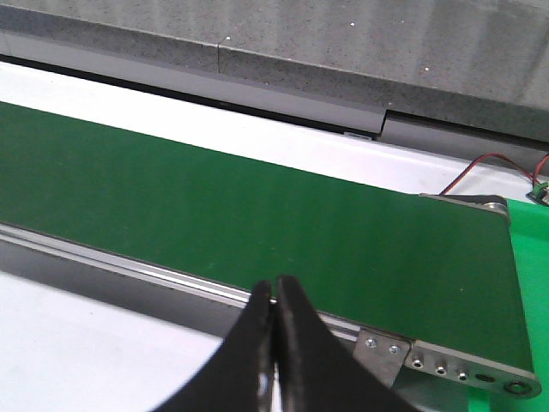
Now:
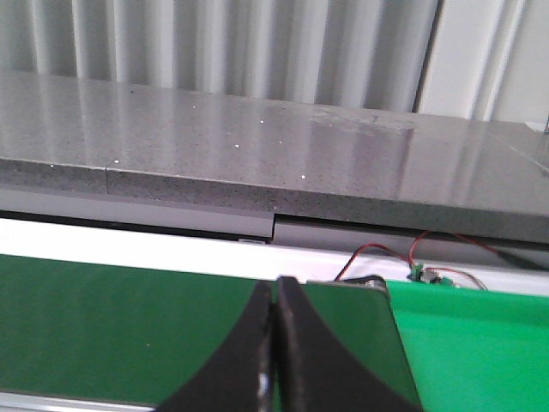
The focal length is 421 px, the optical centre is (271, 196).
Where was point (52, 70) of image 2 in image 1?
out of view
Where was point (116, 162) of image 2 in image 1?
[227, 39]
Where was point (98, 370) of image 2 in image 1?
[220, 254]
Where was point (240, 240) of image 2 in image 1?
[345, 134]
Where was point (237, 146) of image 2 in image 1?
[353, 24]
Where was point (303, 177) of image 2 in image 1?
[427, 69]
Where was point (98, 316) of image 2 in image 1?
[217, 203]
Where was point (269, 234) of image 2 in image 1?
[378, 130]
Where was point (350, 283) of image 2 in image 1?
[466, 201]
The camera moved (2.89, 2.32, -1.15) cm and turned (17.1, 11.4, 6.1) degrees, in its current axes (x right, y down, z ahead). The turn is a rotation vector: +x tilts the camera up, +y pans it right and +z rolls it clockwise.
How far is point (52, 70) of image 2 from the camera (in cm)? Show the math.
Match in image 1: out of view, so can't triangulate
Depth ~ 110.2 cm
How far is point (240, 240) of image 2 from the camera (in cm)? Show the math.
Match in image 1: (345, 134)
Lens distortion: small
Without the rotation = (345, 134) rotated by (-17.1, -11.4, -6.1) degrees = (260, 258)
Disparity in x = 260 - 240 = 20 px
Pixels from centre = 260 - 271 = -11 px
Depth = (focal length * move right - pixels from centre * move ahead) / disparity = (421 * 2.89 - (-11) * (-1.15)) / 20 = (1216.69 - 12.65) / 20 = 1204.04 / 20 = 60.2 cm
